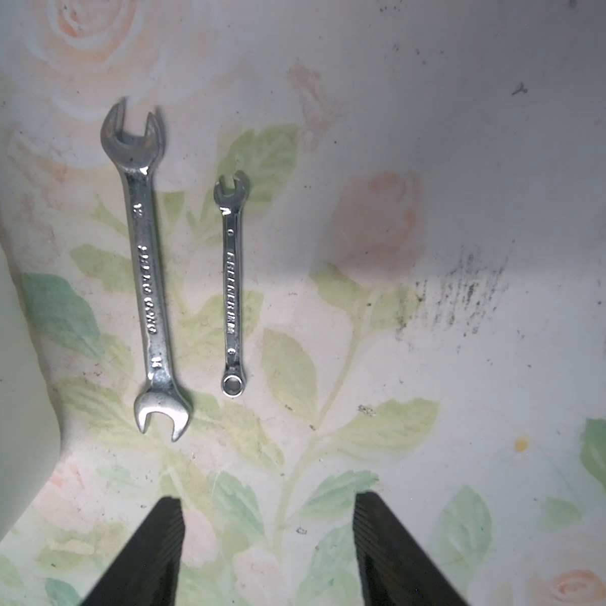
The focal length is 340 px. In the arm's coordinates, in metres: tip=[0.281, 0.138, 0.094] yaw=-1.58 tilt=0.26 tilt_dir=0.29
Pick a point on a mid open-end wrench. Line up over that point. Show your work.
Mid open-end wrench: pixel (135, 154)
Going straight down, the gripper lands at: (272, 381)
Offset right in the picture ≈ -0.063 m
Offset up in the picture ≈ 0.101 m
Picture right, in the arm's axes = (cos(yaw), sin(yaw)) = (cos(-1.58), sin(-1.58)) = (-0.009, -1.000)
Picture up, in the arm's axes = (-sin(yaw), cos(yaw)) = (1.000, -0.009)
Move = offset right × picture right + offset up × picture up = -0.063 × (-0.009, -1.000) + 0.101 × (1.000, -0.009) = (0.102, 0.062) m
Goal = tip + move = (0.281, 0.138) + (0.102, 0.062) = (0.383, 0.200) m
Length of the move = √(0.102² + 0.062²) = 0.119 m
Lined up to begin with (within 0.02 m)? 0.119 ≥ 0.02, so no
